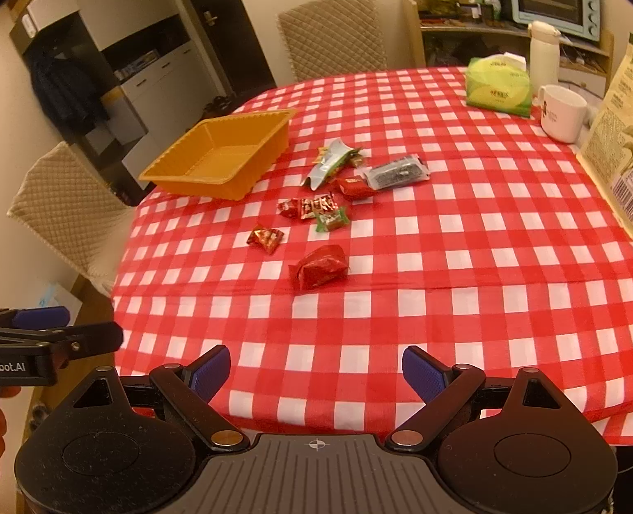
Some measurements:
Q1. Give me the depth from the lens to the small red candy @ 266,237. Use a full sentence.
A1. The small red candy @ 266,237 appears at a camera distance of 0.387 m.

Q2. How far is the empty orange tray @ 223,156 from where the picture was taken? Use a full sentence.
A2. From where the picture was taken, the empty orange tray @ 223,156 is about 0.593 m away.

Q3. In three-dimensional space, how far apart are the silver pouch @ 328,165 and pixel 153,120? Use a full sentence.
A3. A string stretched from the silver pouch @ 328,165 to pixel 153,120 would measure 2.372 m.

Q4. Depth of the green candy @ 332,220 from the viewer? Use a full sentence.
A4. The camera is separated from the green candy @ 332,220 by 0.375 m.

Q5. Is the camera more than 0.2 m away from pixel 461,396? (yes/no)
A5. no

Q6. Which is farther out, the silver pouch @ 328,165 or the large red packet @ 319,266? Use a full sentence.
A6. In terms of distance to the camera, between the silver pouch @ 328,165 and the large red packet @ 319,266 the larger belongs to the silver pouch.

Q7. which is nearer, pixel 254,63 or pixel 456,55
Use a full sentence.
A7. Between pixel 254,63 and pixel 456,55, the one closer to the camera is pixel 456,55.

